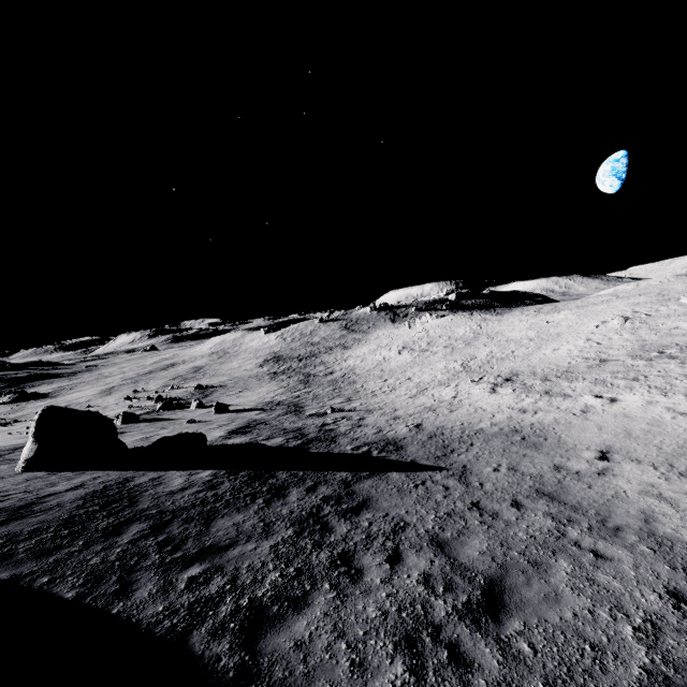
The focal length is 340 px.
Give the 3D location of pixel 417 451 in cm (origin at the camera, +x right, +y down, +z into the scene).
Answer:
(301, 442, 1408)

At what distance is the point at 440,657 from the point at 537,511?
17.5 ft

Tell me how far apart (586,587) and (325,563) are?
4788mm

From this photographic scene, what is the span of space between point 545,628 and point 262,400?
36211 millimetres

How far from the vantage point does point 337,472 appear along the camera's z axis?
39.6 feet

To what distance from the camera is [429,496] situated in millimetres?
9969

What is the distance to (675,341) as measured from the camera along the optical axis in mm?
25656

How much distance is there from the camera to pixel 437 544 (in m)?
7.57

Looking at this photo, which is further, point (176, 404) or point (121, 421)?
point (176, 404)

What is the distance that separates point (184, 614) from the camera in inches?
226

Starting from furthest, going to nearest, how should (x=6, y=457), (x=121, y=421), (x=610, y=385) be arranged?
(x=121, y=421) > (x=610, y=385) > (x=6, y=457)

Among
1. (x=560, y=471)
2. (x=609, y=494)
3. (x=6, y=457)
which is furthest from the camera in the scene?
(x=6, y=457)

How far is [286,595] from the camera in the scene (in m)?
6.15

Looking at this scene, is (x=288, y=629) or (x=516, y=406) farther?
(x=516, y=406)

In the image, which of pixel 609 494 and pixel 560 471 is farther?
pixel 560 471

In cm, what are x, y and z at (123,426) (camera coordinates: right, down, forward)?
(-1895, 718, 2966)

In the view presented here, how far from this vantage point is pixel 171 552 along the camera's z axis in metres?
7.52

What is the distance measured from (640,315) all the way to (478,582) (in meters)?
41.1

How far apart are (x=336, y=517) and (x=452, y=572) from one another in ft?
10.5

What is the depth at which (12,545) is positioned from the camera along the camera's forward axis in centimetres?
768

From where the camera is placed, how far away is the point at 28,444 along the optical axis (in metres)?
14.4

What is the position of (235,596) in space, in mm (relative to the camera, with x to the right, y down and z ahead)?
(-1933, 4531, 6156)

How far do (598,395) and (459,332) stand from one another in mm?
40774
